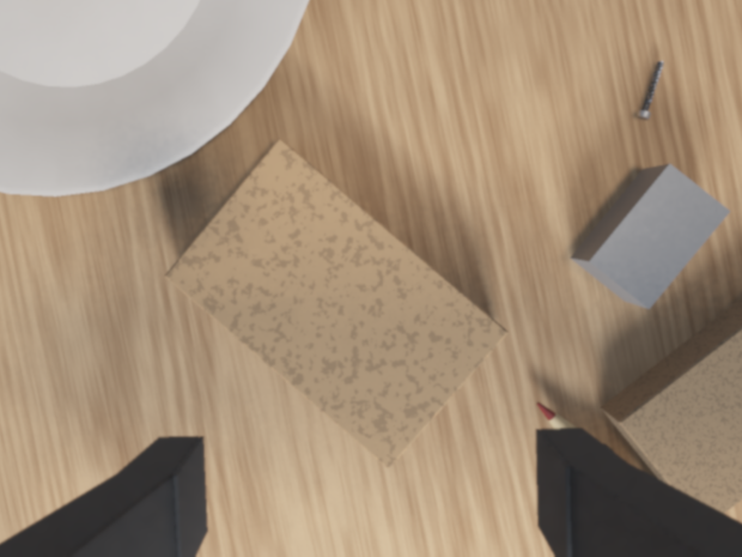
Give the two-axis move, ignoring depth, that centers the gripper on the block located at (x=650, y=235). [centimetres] 11.6 right, then 4.8 up
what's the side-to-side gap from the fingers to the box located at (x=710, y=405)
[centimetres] 14.2 right
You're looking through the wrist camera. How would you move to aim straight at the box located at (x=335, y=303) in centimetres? 1.3 left, then 2.0 up
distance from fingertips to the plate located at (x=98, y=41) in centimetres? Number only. 23.0
